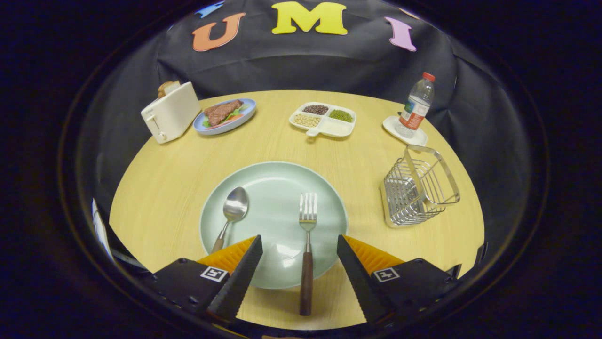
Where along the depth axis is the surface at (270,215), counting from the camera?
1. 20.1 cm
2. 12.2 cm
1
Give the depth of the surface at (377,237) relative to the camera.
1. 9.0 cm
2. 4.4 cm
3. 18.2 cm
3
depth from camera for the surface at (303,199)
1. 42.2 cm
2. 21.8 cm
2
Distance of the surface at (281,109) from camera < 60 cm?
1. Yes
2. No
1
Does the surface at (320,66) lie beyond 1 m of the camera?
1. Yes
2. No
2
